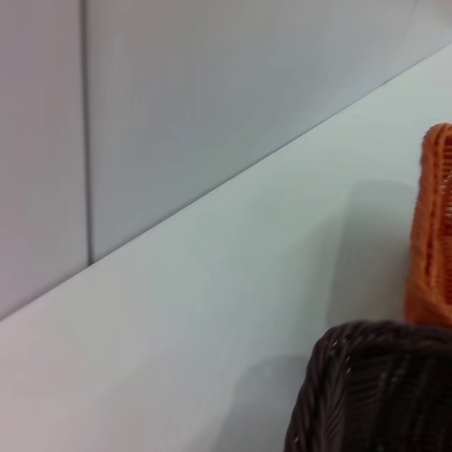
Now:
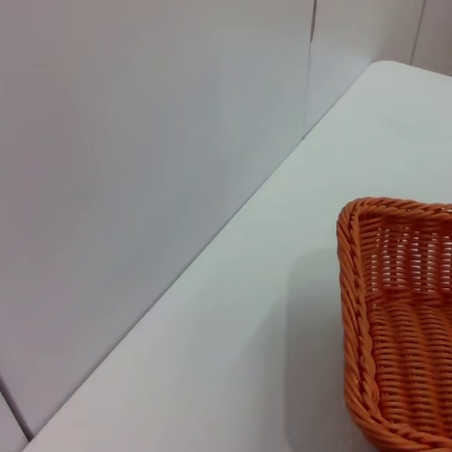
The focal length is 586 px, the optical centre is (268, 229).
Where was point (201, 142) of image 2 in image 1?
[309, 37]
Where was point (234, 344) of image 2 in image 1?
[291, 235]
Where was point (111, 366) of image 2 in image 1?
[175, 223]
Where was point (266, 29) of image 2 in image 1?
out of view
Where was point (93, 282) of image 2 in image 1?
[187, 130]
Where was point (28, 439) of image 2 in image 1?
[90, 263]
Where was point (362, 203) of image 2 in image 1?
[450, 128]
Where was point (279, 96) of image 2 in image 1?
[381, 27]
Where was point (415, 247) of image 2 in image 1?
out of view
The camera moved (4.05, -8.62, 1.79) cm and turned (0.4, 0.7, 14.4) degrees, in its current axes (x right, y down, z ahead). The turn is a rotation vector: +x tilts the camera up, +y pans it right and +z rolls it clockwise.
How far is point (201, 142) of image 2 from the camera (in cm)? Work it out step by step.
Match in image 1: (309, 37)
Lens distortion: small
Corrected for the turn = (309, 37) rotated by (-0.4, -0.7, -14.4) degrees = (253, 38)
Shift in y = 38 - 142 = -104 px
Pixels from centre = 38 - 229 = -191 px
Depth = (focal length * move down - pixels from centre * move ahead) / shift = (586 * (-8.62) - (-191) * 1.79) / (-104) = (-5051.32 - (-341.89)) / (-104) = -4709.43 / (-104) = 45.3 cm
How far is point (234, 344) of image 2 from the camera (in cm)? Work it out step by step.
Match in image 1: (291, 235)
Lens distortion: small
Corrected for the turn = (291, 235) rotated by (-0.4, -0.7, -14.4) degrees = (285, 234)
Shift in y = 234 - 344 = -110 px
Pixels from centre = 234 - 229 = 5 px
Depth = (focal length * move down - pixels from centre * move ahead) / shift = (586 * (-8.62) - 5 * 1.79) / (-110) = (-5051.32 - 8.95) / (-110) = -5060.27 / (-110) = 46.0 cm
